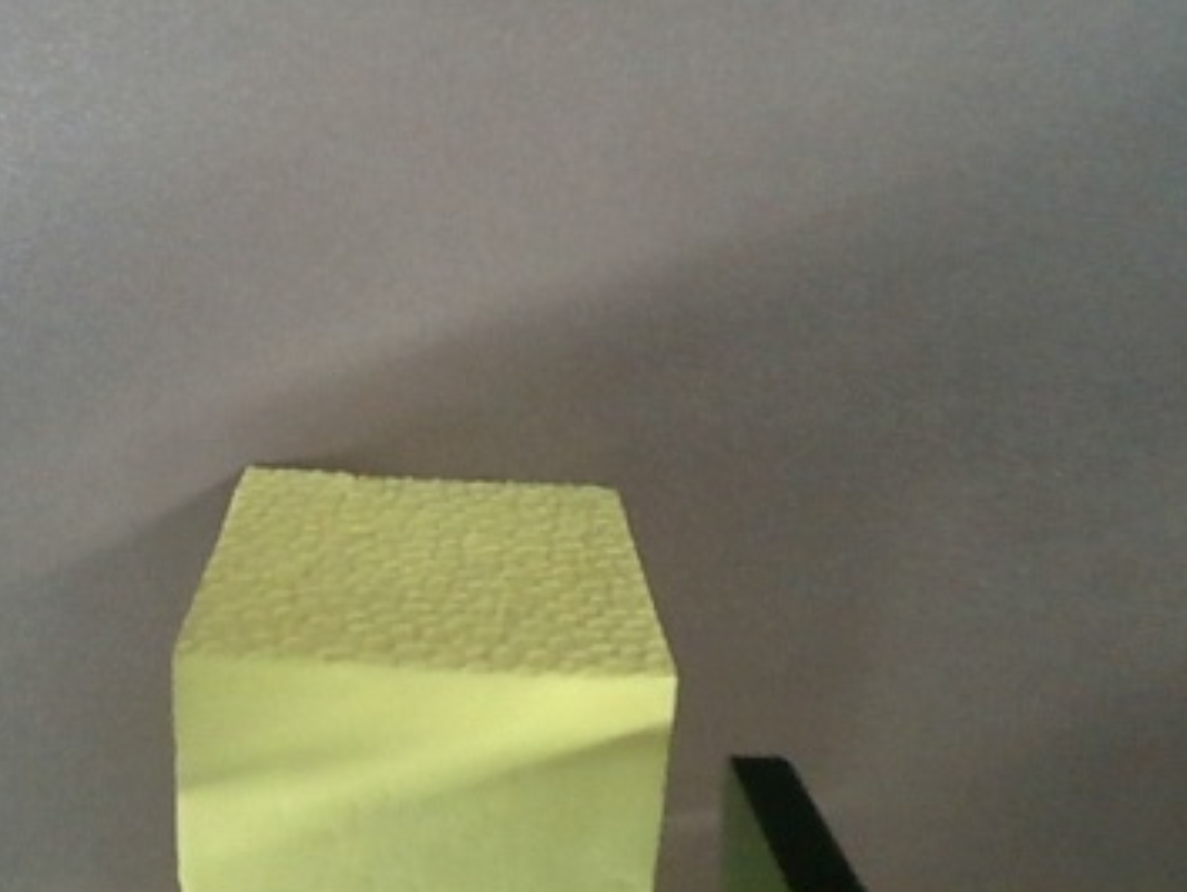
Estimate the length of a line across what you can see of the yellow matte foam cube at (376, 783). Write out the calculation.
Physical size ≈ 5.8 cm
Edges: (180, 775), (662, 797)
Apparent size = √((662 - 180)² + (797 - 775)²) = 483 px
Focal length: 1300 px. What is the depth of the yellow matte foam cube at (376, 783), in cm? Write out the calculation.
Distance from the camera = focal length × physical size / apparent size = 1300 × 5.8 / 483 = 15.6 cm
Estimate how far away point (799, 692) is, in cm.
21.9
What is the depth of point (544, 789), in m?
0.156
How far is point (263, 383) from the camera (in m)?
0.207
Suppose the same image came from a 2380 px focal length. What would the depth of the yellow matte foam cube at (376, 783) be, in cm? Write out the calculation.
Distance from the camera = focal length × physical size / apparent size = 2380 × 5.8 / 483 = 28.6 cm
